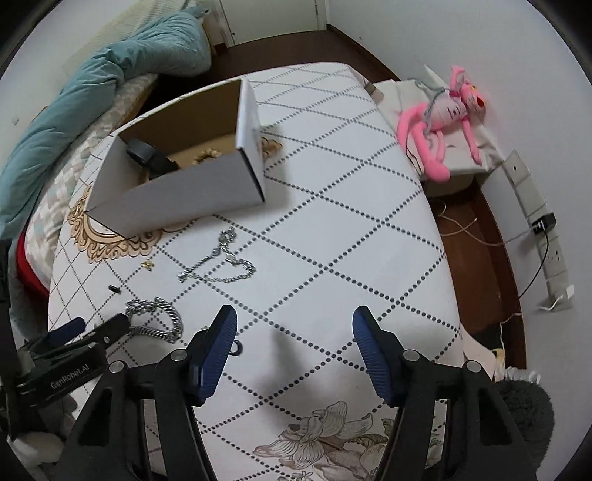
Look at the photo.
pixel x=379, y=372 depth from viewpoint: 6.9 cm
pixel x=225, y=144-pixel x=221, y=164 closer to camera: Pixel x=221, y=164
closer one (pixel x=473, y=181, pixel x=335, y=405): Pixel x=335, y=405
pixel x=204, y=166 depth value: 14.8 cm
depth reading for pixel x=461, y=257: 58.3 cm
